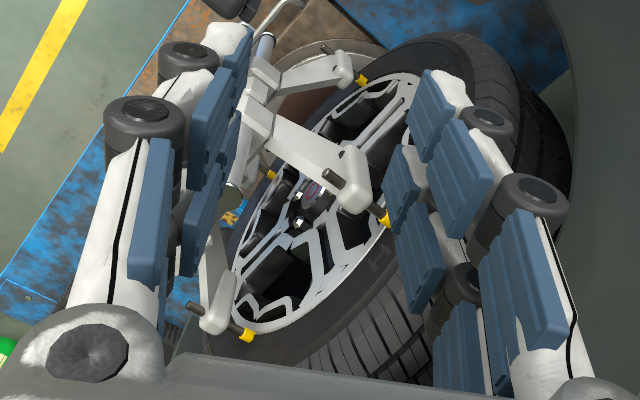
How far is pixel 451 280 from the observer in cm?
11.8

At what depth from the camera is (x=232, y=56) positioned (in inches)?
4.93

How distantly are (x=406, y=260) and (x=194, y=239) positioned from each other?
0.201 ft

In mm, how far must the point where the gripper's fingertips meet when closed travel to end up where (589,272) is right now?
219

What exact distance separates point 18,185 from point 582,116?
2.387 m

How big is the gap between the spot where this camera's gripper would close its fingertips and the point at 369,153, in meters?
0.492

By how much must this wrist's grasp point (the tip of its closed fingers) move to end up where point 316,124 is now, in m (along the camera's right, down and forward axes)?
(-0.008, -0.119, 0.716)

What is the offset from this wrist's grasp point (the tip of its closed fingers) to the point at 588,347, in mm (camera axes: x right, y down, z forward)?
(148, 99, 118)

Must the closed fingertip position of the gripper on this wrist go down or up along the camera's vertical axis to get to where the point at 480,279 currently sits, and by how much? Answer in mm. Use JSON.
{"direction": "down", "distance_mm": 34}

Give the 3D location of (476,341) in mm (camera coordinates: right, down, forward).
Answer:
(34, 30, 103)

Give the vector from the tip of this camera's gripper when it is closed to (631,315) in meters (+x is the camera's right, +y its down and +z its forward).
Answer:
(0.167, 0.080, 0.111)

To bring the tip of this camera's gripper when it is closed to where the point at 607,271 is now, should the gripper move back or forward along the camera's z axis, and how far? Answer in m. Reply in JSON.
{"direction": "forward", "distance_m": 0.132}

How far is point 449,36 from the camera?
24.91 inches

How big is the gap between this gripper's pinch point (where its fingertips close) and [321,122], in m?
0.707

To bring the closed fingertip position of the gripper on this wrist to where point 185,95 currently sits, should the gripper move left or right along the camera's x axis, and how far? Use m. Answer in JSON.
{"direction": "left", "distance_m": 0.030}

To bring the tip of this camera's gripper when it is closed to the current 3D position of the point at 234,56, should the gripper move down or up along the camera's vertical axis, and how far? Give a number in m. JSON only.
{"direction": "up", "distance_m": 0.020}

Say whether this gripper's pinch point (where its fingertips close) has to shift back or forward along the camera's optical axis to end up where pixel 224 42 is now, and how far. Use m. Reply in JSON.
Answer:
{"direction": "back", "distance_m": 0.018}

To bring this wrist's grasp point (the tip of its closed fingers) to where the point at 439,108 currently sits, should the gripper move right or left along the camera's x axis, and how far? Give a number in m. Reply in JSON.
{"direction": "right", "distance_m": 0.032}

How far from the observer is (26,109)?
1.947 metres

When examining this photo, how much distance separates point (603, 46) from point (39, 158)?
2.232 metres
